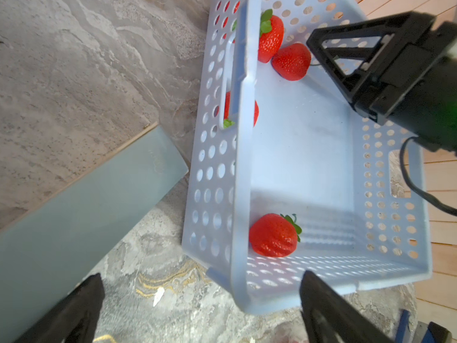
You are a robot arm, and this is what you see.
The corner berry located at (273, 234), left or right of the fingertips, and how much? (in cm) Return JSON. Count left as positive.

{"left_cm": -6.6}

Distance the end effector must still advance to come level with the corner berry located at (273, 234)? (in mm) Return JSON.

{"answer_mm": 77}

